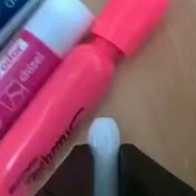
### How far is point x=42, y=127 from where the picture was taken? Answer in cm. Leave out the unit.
11.2

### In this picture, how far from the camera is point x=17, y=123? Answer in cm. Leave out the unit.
11.3

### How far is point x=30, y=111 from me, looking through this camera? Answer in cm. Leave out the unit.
11.3

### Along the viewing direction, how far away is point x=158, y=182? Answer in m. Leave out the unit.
0.079

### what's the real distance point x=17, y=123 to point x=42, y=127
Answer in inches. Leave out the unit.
0.3

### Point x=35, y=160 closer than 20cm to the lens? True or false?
true

